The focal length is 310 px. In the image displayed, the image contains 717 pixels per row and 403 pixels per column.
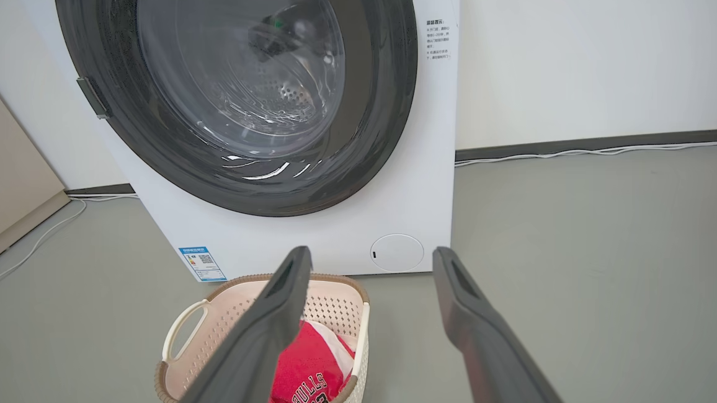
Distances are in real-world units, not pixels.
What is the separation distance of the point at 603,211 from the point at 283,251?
0.887 meters

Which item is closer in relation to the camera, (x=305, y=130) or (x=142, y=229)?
(x=305, y=130)

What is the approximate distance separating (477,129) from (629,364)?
0.897 meters

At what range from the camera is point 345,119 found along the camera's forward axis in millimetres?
496

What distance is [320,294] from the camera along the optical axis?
1.895ft

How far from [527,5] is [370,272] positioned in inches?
36.97

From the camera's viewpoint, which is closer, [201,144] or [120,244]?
[201,144]

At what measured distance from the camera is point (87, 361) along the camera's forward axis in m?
0.670

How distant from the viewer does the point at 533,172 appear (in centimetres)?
107.4

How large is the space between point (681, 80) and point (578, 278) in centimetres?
94.1

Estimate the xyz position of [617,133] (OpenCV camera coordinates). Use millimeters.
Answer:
(988, -261, 1137)

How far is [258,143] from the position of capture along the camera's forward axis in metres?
0.552

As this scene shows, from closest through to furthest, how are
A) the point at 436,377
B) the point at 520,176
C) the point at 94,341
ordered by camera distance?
the point at 436,377
the point at 94,341
the point at 520,176

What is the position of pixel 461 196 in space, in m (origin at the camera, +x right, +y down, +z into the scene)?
(0.338, -0.017, 1.000)

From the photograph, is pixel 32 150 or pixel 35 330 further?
pixel 32 150

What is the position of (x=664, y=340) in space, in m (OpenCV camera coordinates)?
(0.554, 0.250, 0.495)

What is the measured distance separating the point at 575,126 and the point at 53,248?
2.042 m

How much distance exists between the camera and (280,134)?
0.545 metres

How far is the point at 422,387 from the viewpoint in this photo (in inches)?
19.68

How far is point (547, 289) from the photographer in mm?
635

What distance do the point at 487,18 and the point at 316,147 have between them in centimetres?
81.4

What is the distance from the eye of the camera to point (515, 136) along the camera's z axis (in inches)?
46.46

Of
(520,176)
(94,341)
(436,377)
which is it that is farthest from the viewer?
(520,176)
